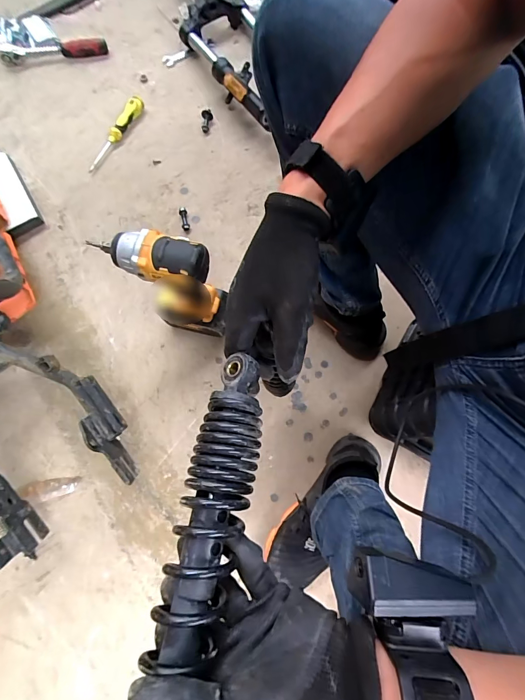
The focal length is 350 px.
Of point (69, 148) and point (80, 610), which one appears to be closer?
point (80, 610)

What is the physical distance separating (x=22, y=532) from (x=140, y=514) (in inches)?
6.87

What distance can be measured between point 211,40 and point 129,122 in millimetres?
313

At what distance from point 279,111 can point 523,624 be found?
18.40 inches

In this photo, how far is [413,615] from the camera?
7.82 inches

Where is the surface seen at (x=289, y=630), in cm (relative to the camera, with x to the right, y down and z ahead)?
(1.6, 16.6, 20.6)

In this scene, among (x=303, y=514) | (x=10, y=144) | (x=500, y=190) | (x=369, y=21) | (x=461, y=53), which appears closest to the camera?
(x=461, y=53)

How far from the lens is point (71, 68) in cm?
83.8

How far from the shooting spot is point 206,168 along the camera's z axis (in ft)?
2.54

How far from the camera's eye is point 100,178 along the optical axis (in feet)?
2.56

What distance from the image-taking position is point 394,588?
0.20m

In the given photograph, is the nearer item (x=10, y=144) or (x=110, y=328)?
(x=110, y=328)

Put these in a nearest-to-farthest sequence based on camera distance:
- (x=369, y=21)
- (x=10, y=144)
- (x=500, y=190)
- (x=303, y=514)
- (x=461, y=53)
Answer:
(x=461, y=53)
(x=369, y=21)
(x=500, y=190)
(x=303, y=514)
(x=10, y=144)

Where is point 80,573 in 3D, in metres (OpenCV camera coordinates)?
(-0.312, 0.382, 0.597)

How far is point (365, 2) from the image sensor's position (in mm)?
293

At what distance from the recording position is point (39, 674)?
1.858ft

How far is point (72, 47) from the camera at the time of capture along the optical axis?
2.674ft

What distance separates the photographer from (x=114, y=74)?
83.7 centimetres

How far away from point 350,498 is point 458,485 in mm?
180

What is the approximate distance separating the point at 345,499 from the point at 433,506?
0.508 feet

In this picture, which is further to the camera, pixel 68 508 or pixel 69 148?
pixel 69 148

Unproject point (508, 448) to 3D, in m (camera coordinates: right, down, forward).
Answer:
(0.223, 0.090, 0.317)

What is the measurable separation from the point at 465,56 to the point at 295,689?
403 mm
